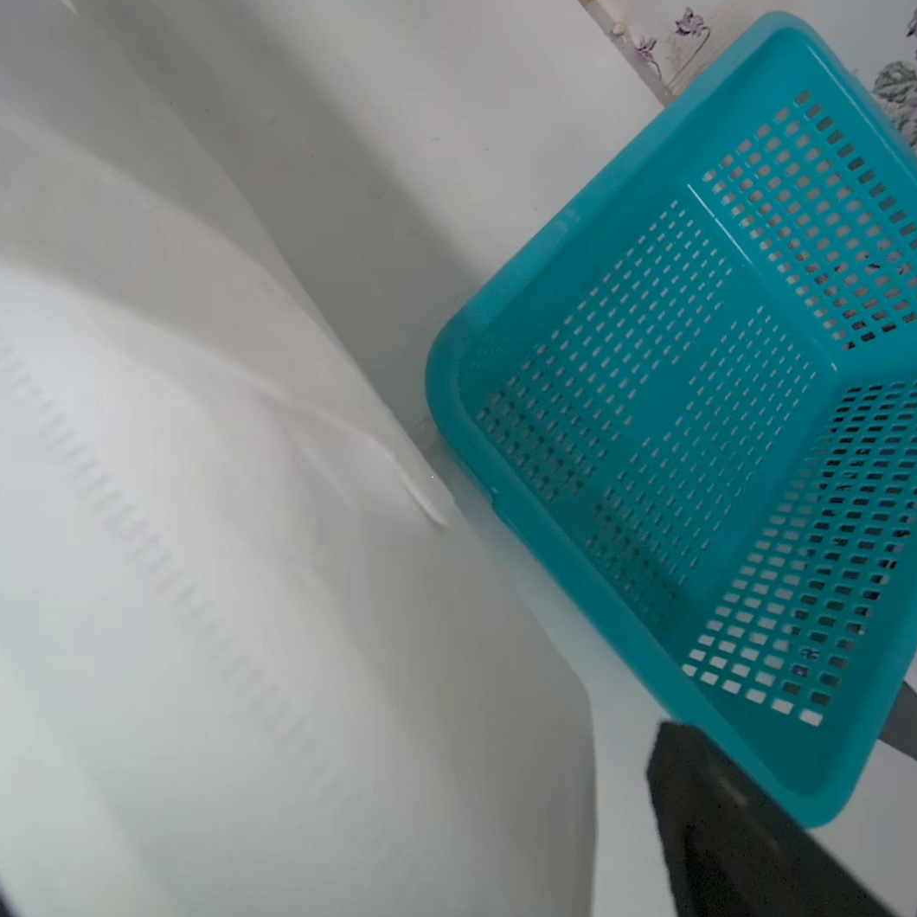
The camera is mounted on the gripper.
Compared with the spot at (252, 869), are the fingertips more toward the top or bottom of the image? Top
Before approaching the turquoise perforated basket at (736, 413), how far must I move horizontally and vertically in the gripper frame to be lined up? Right 9.2 inches / down 3.6 inches
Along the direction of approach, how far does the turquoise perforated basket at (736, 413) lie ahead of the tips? 12.4 inches
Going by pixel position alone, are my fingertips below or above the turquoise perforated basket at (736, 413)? Below
